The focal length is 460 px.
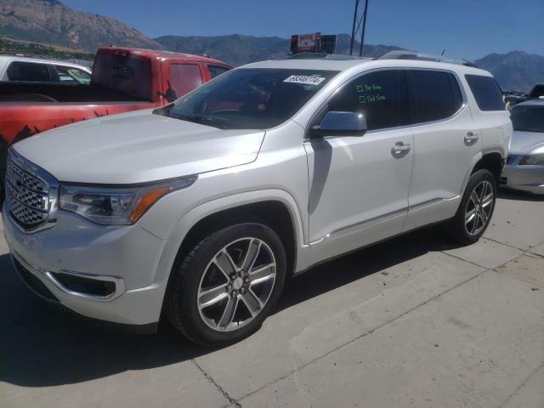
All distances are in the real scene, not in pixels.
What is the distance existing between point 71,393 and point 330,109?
2.39 m

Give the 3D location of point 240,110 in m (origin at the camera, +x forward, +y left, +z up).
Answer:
(3.55, 0.24, 0.72)

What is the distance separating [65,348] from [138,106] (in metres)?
3.50

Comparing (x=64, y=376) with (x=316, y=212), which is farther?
(x=316, y=212)

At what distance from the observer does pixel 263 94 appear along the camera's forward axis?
3.55 m

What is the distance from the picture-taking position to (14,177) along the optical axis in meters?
2.85

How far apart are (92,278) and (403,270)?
9.42 ft

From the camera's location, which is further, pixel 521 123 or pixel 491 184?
pixel 521 123

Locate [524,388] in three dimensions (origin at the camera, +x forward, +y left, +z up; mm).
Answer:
(2715, -1478, -1084)

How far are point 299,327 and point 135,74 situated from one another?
4.40 m

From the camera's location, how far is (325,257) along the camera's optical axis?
3.37m

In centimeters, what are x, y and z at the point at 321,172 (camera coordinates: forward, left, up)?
(312, -33, 21)

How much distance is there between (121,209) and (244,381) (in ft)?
3.94

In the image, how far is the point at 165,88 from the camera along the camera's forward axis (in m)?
6.01

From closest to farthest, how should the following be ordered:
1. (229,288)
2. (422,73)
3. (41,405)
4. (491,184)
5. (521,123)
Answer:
(41,405) → (229,288) → (422,73) → (491,184) → (521,123)

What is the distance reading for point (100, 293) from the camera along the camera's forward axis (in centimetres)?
244

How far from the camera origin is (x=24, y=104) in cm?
492

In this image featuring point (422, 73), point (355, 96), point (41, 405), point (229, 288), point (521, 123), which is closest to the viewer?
point (41, 405)

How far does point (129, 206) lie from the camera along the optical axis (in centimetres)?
235

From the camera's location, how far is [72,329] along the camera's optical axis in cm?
309

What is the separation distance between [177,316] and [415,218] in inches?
91.4

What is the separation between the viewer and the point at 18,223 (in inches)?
106
